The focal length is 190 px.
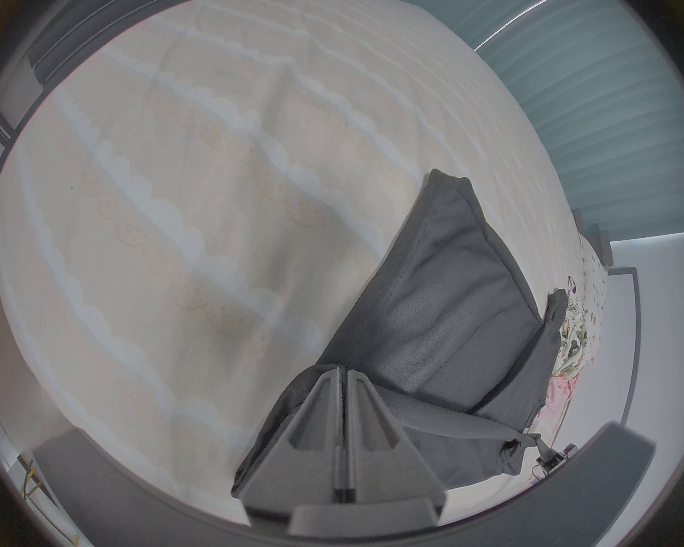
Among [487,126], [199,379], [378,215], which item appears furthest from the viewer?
[487,126]

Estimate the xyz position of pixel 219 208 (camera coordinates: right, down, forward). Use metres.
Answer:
(-0.070, -0.037, 0.096)

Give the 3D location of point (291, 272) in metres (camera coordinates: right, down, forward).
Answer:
(-0.029, -0.001, 0.111)

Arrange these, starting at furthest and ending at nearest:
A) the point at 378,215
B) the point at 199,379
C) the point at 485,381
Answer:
the point at 485,381 → the point at 378,215 → the point at 199,379

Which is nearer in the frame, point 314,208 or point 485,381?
point 314,208

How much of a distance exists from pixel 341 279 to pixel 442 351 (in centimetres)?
10.3

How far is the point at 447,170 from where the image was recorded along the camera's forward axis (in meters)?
0.174

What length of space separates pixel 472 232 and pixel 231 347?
0.212 m

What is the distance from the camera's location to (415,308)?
5.26 inches

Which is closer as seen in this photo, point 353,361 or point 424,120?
point 353,361

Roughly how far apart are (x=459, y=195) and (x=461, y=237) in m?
0.038

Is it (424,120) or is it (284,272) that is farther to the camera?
(424,120)

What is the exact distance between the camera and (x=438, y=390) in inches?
5.58

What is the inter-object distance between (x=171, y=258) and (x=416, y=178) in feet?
0.620

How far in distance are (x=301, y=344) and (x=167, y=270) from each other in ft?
0.286

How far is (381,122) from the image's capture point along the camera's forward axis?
0.481ft

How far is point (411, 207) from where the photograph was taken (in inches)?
5.86

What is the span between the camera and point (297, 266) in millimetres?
113

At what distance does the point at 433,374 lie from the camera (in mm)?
139

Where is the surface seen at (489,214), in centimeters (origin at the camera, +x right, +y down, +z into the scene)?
(18.4, -7.4, 20.0)

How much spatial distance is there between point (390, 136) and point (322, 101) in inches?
2.59

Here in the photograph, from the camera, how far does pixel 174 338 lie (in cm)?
8.2

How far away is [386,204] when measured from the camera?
140 millimetres
